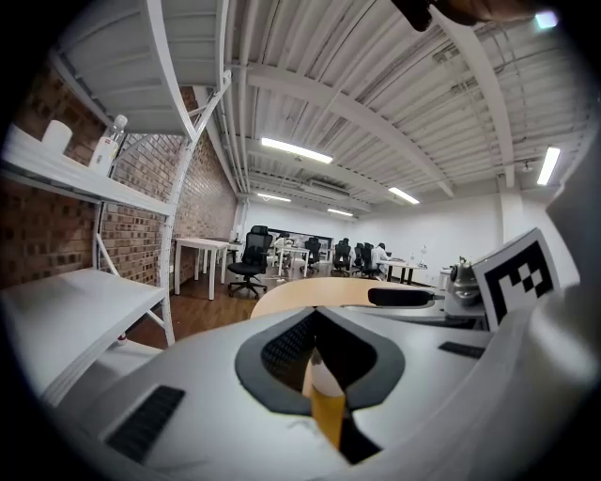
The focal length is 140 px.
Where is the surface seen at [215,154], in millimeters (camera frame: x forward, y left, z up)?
(1980, 1606, 1459)

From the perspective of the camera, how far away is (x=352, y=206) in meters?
4.69

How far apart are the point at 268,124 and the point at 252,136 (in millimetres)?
492

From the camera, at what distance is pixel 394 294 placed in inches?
6.70

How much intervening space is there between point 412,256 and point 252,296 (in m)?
2.68

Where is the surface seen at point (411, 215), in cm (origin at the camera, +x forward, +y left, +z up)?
(367.4, -309.0, 69.5)

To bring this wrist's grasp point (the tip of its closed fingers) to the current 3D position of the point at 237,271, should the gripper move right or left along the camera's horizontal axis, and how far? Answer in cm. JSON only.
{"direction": "left", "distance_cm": 96.8}

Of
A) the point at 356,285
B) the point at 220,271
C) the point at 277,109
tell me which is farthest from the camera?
the point at 220,271

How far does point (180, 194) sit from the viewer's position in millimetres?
1300

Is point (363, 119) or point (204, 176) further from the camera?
point (204, 176)

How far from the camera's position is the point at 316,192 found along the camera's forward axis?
3.98 meters

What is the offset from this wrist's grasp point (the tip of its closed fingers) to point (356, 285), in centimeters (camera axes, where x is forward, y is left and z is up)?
(62.8, -25.6, -20.3)

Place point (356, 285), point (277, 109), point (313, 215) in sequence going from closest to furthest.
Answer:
point (356, 285), point (277, 109), point (313, 215)

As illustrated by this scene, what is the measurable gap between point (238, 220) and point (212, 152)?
2629mm

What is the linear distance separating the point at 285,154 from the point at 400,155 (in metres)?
2.24

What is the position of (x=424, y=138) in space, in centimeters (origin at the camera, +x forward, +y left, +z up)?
(161.1, -188.8, 162.9)

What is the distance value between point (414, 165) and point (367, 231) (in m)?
2.87

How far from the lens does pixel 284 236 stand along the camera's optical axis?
4.30 meters

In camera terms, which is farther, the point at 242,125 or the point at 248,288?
the point at 248,288

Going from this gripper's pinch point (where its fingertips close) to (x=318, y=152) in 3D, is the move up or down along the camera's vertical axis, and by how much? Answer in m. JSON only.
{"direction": "up", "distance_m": 1.320}

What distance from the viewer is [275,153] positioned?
8.339 feet

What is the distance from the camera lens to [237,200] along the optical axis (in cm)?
453.7

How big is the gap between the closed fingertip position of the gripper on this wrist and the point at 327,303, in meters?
0.42

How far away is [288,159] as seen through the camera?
8.676 ft

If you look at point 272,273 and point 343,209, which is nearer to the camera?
point 272,273

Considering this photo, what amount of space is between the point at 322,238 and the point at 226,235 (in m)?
3.11

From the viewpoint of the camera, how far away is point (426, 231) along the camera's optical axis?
127.37 inches
